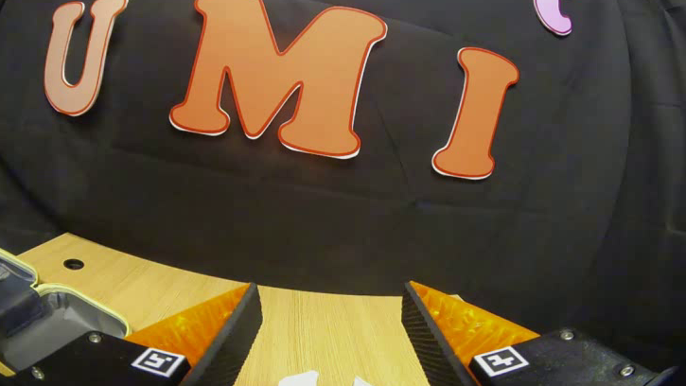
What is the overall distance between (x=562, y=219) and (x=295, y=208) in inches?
28.64

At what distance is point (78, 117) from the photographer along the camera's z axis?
45.9 cm

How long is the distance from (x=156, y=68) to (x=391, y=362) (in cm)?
77.5

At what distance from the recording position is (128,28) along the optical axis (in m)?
0.41

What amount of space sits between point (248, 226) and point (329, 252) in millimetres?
183

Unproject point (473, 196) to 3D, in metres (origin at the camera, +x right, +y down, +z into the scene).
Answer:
(0.290, 0.015, 0.635)

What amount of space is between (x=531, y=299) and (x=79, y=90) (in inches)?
54.73

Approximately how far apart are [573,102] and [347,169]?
0.63m

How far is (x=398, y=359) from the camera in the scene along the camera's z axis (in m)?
0.50

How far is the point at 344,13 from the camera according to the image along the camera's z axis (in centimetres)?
46.6

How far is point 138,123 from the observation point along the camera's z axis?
19.29 inches

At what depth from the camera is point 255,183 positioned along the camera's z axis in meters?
0.56

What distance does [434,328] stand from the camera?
10.4 cm

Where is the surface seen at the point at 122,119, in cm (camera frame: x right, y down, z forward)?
(-44.6, -15.4, 48.1)

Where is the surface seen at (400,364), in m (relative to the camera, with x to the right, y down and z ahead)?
(0.113, 0.373, 0.484)

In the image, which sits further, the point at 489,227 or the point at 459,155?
the point at 489,227

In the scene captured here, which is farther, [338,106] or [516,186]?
[516,186]

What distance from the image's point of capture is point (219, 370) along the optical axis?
0.273 feet

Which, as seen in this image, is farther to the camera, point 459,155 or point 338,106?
point 459,155

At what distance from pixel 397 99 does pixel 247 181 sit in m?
0.34

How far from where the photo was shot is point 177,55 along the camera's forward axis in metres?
0.45
